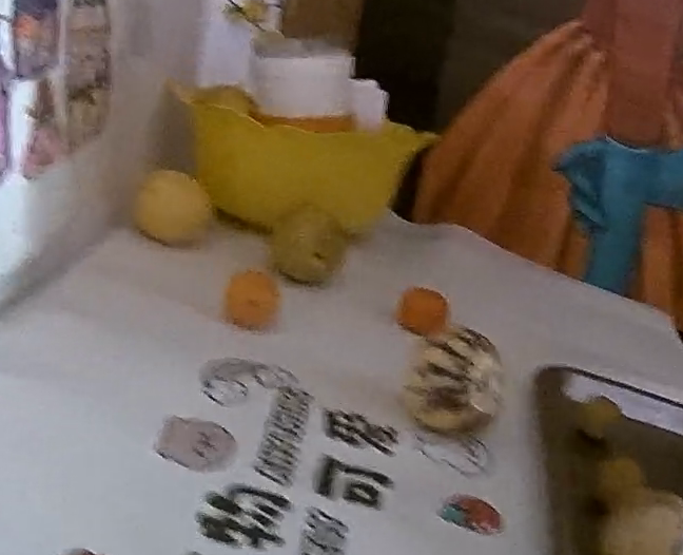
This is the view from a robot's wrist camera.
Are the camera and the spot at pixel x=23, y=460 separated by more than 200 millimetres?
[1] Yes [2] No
[1]

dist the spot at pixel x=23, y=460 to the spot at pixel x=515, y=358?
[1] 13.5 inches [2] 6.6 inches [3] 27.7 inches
[1]

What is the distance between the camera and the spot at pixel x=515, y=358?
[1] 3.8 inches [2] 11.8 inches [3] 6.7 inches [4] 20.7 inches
[4]

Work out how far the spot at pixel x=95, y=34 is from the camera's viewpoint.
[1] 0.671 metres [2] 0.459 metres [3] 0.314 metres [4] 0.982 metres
[2]

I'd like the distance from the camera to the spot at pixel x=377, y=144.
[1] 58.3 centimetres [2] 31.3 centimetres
[1]

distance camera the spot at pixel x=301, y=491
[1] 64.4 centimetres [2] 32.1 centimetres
[2]

